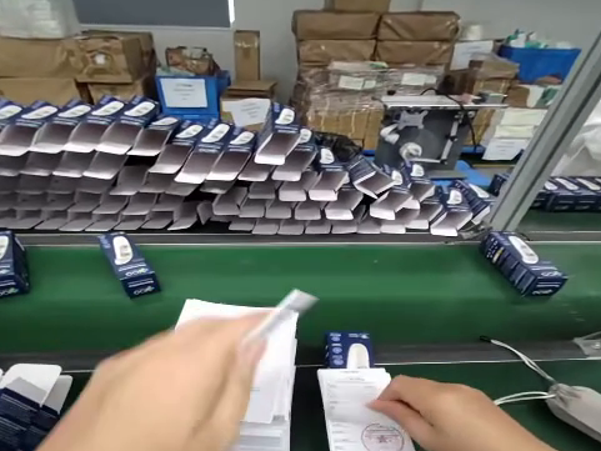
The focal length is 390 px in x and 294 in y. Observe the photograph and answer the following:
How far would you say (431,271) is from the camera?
660mm

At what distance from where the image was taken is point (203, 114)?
10.847 feet

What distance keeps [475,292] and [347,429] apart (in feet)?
1.333

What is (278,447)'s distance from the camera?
260 mm

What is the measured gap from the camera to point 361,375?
34.6 cm

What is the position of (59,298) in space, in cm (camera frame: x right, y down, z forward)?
(-35.1, 13.7, 55.1)

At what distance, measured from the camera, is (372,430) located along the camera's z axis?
0.285 m

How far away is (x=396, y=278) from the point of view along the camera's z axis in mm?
634

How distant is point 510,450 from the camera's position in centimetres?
20.3

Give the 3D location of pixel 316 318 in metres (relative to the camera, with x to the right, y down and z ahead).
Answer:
(0.022, 0.166, 0.519)

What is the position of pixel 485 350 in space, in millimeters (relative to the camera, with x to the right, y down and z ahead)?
(226, 197, 448)

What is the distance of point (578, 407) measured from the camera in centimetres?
33.8

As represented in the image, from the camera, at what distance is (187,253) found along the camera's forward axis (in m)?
0.666
